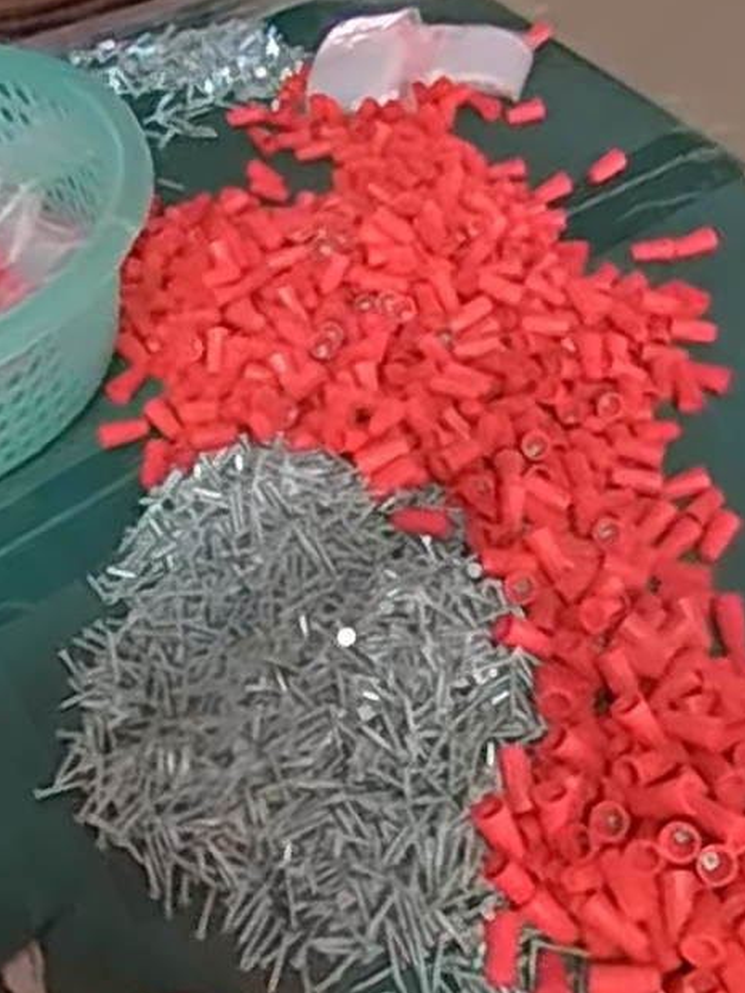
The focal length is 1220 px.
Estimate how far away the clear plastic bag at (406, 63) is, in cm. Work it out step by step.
Edge pixels: (312, 61), (534, 50)
Actual span ≈ 13.9 cm
Span in the image = √((534 - 312)² + (61 - 50)²) = 222 px
Distance = focal length · actual span / span in the image = 1220 · 13.9 / 222 = 76.4 cm
